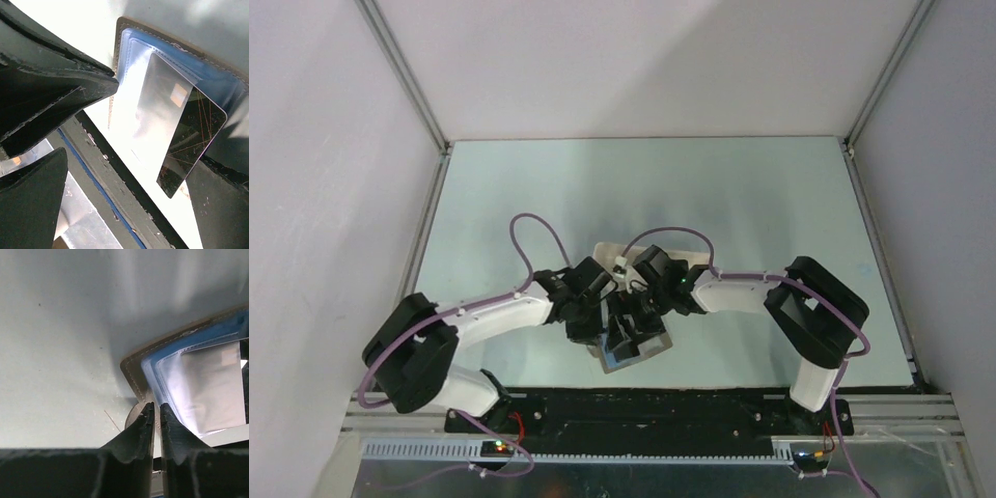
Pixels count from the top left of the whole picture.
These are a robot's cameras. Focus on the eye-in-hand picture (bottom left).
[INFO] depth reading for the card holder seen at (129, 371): 6 inches
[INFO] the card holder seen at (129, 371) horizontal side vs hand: left
